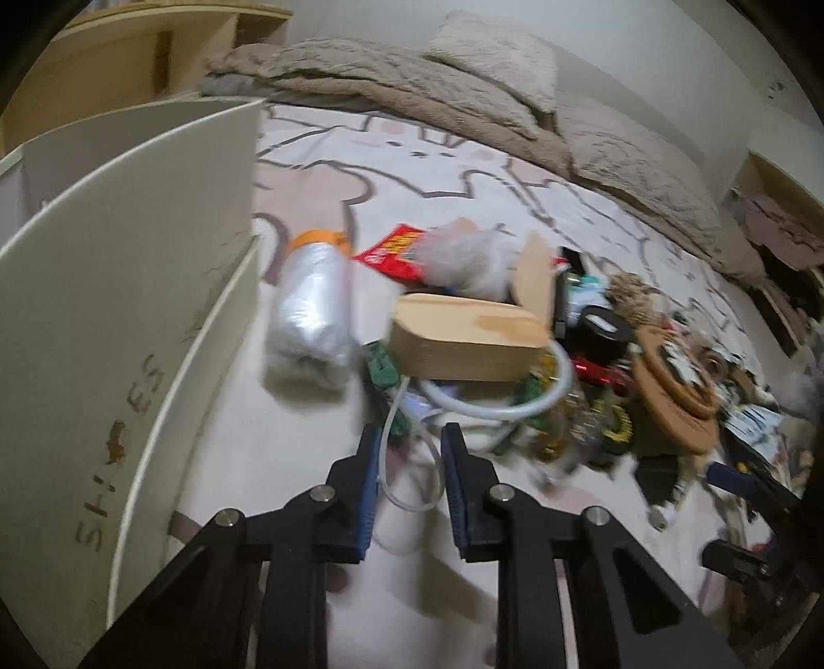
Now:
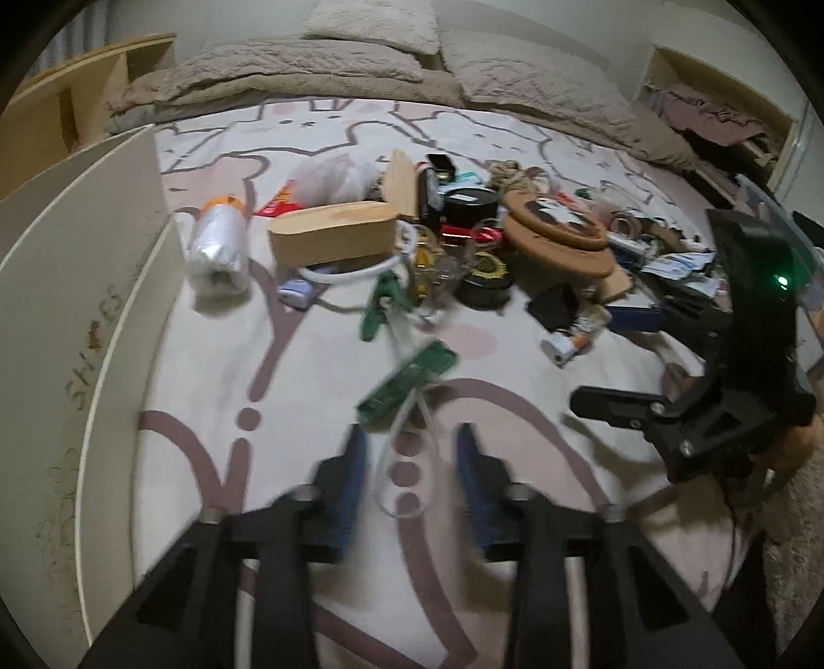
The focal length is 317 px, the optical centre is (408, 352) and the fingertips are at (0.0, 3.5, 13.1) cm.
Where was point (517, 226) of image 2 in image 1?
[648, 375]
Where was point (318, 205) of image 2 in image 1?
[453, 290]
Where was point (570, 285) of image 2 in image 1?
[678, 456]
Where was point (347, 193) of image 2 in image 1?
[488, 286]
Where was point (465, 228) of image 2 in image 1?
[599, 365]
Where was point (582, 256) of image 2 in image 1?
[695, 426]
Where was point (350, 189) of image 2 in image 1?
[492, 281]
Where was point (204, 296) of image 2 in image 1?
[282, 375]
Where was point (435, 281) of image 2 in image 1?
[572, 441]
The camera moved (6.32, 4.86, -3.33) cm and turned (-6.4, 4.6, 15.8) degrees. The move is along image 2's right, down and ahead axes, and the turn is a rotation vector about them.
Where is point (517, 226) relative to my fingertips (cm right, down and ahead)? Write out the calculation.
Same point in image 1: (648, 375)
Lens distortion: too large to triangulate
Depth ≈ 21.4 cm
Right of the camera ≈ 8.2 cm
Down from the camera ≈ -9.5 cm
From the fingertips = (right, down, depth) − fingertips = (8.2, -9.5, 21.4) − (0.0, 3.5, 13.1) = (8.2, -13.0, 8.3) cm
Between the fingers? no
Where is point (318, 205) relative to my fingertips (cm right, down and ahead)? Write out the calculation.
Same point in image 1: (453, 290)
Lens distortion: too large to triangulate
Depth ≈ 21.0 cm
Right of the camera ≈ -6.7 cm
Down from the camera ≈ -11.0 cm
From the fingertips = (right, down, depth) − fingertips = (-6.7, -11.0, 21.0) − (0.0, 3.5, 13.1) = (-6.7, -14.5, 7.9) cm
Between the fingers? no
